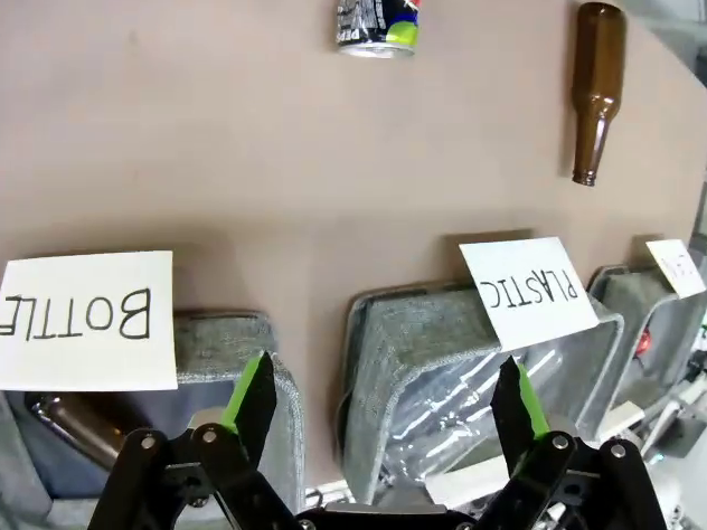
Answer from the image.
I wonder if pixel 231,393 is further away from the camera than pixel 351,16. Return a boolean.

True

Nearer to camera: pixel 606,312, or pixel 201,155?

Pretty sure it's pixel 201,155.

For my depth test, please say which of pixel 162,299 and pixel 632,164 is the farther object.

That's pixel 632,164.

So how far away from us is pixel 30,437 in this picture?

Around 0.257 metres.

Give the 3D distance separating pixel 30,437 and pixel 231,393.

About 0.204 metres, straight-line.

